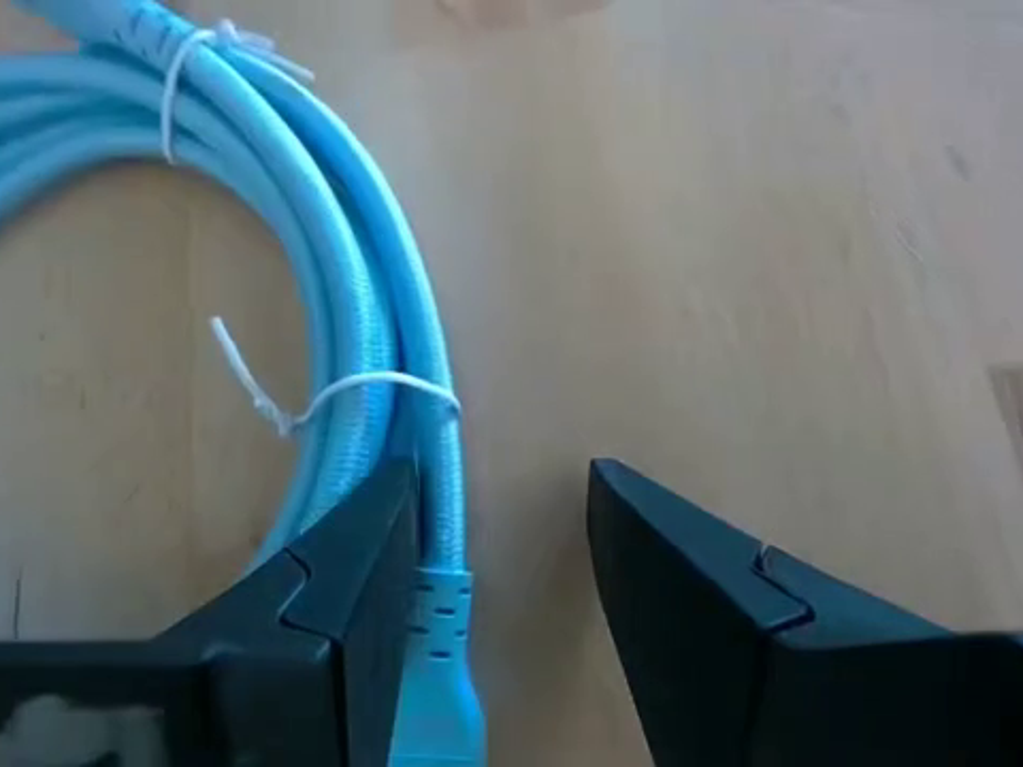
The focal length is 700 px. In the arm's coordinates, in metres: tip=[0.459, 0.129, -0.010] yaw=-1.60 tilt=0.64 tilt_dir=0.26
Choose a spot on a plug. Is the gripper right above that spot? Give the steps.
Plug: pixel (437, 665)
Going straight down, the gripper lands at: (518, 499)
Offset right in the picture: about -0.010 m
Offset up in the picture: about -0.023 m
Picture right, in the arm's axes = (cos(yaw), sin(yaw)) = (cos(-1.60), sin(-1.60)) = (-0.029, -1.000)
Picture up, in the arm's axes = (-sin(yaw), cos(yaw)) = (1.000, -0.029)
Move = offset right * picture right + offset up * picture up = -0.010 * (-0.029, -1.000) + (-0.023) * (1.000, -0.029) = (-0.023, 0.011) m
Goal = tip + move = (0.459, 0.129) + (-0.023, 0.011) = (0.436, 0.140) m
Distance to move = sqrt((-0.023)^2 + 0.011^2) = 0.025 m
Lined up (within 0.02 m)? 0.025 >= 0.02, so no
